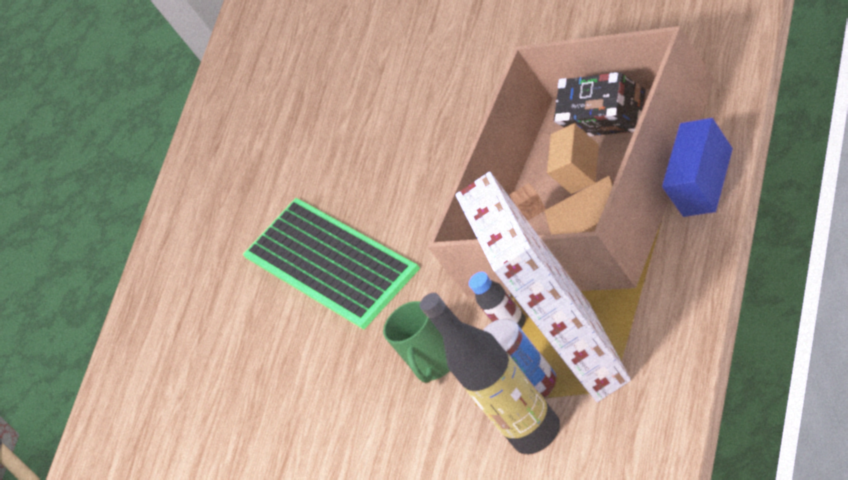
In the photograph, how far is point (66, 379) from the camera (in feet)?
17.953

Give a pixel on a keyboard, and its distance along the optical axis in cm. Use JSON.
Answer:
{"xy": [331, 262], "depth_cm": 401.4}

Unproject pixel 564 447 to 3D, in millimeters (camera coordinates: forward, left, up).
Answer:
(3501, -194, -286)

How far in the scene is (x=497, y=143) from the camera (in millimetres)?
3887

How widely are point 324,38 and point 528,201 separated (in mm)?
835

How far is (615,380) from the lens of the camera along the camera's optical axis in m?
3.509

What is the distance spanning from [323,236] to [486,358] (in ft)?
2.377

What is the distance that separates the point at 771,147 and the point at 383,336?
1.216 meters

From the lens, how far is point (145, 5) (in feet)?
20.757

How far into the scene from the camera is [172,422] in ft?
13.082

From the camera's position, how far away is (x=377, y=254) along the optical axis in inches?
156.21

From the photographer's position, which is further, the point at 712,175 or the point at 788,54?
the point at 788,54

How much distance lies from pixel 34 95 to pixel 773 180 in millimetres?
2291

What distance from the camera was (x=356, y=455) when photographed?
3.712m

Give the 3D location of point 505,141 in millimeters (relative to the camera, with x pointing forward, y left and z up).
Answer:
(3904, -125, 152)

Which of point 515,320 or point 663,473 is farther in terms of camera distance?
point 515,320

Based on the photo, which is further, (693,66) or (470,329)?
(693,66)

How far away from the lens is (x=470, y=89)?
415.0cm
